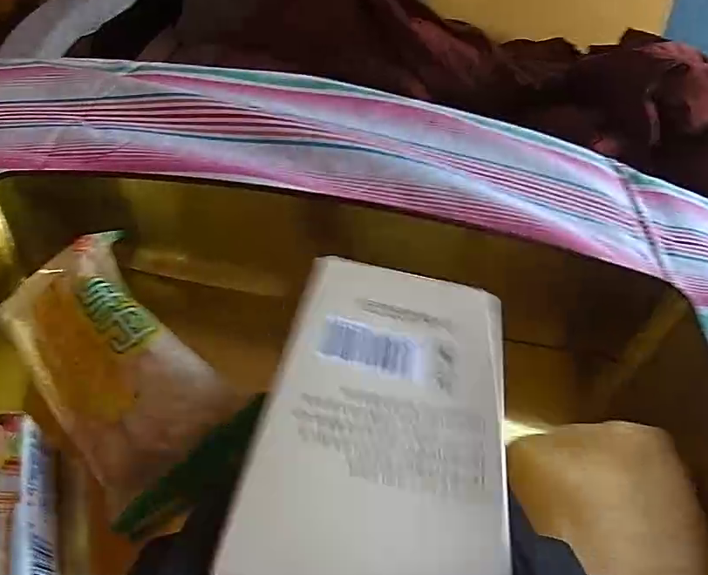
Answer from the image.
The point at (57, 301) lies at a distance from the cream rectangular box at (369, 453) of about 122 mm.
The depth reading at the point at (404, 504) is 86 mm.
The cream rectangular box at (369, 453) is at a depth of 94 mm.
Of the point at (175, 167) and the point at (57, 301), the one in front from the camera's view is the point at (57, 301).
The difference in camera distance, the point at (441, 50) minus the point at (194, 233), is 323 mm.
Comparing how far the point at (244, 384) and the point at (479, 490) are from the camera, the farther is the point at (244, 384).
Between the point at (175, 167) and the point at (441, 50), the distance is 366 mm.
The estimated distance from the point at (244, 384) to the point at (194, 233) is 59 mm.
